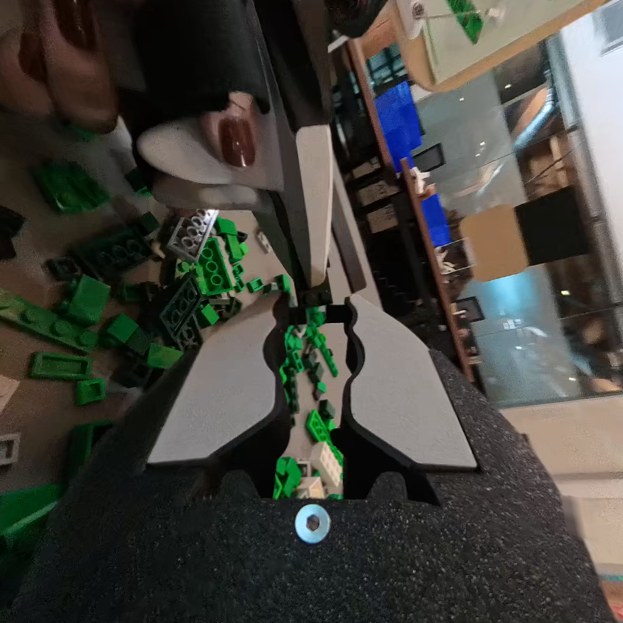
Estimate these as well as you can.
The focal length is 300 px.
- From the viewpoint of this shot, is the spot at (561, 74) under 2 m away? (Y/N)
- N.
- From the viewpoint of this shot, is the spot at (75, 317) under 0.06 m away? (Y/N)
- N.
- From the viewpoint of this shot, is the spot at (604, 347) under 2 m away? (Y/N)
- N.
- From the viewpoint of this shot, is the spot at (490, 342) under 8.7 m away? (Y/N)
- Y.
- From the viewpoint of this shot, is the spot at (524, 446) under 0.03 m away? (Y/N)
- N.
- From the viewpoint of this shot, is the spot at (601, 202) under 2 m away? (Y/N)
- N.
